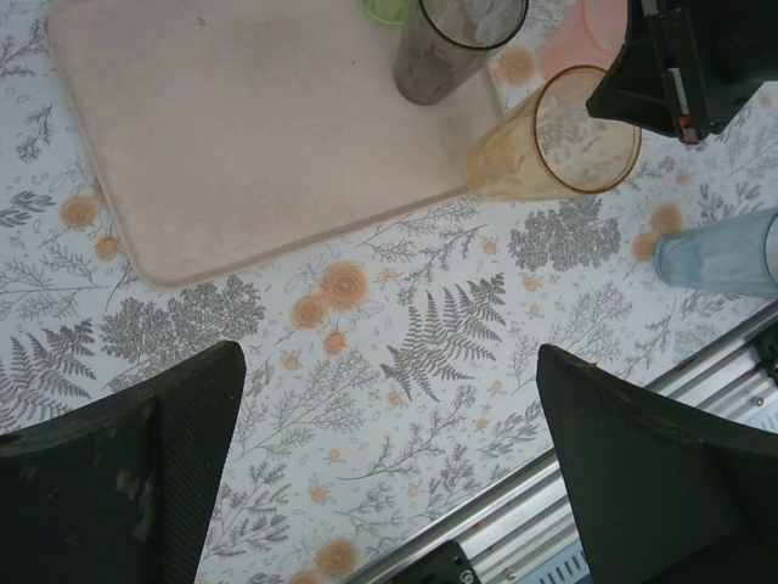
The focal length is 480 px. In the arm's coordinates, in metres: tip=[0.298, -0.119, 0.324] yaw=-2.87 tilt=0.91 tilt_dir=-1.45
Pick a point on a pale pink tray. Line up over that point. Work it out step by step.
Pale pink tray: pixel (252, 134)
Spot straight below the gripper: (333, 320)
Gap right in the picture ≈ -0.075 m
Gap up in the picture ≈ 0.174 m
Picture right, in the arm's axes = (cos(yaw), sin(yaw)) = (cos(-2.87), sin(-2.87)) = (-0.963, -0.268)
Picture up, in the arm's axes = (-sin(yaw), cos(yaw)) = (0.268, -0.963)
Move = gap right · picture right + gap up · picture up = -0.075 · (-0.963, -0.268) + 0.174 · (0.268, -0.963) = (0.119, -0.147) m
New position = tip + move = (0.298, -0.119) + (0.119, -0.147) = (0.417, -0.266) m
Distance to move = √(0.119² + (-0.147)²) = 0.189 m
Lined up before moving (within 0.02 m)? 0.189 ≥ 0.02, so no
